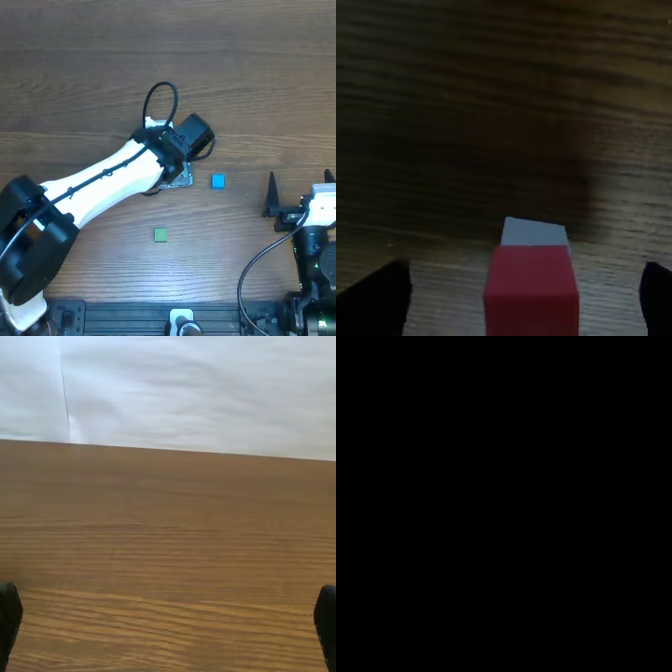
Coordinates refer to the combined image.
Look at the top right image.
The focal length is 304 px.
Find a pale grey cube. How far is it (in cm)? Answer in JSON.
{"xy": [535, 231], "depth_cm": 12.1}
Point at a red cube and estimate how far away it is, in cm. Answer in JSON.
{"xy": [532, 291], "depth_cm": 8.0}
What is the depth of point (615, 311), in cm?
13.9
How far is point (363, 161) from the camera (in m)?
0.126
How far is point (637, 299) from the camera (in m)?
0.138
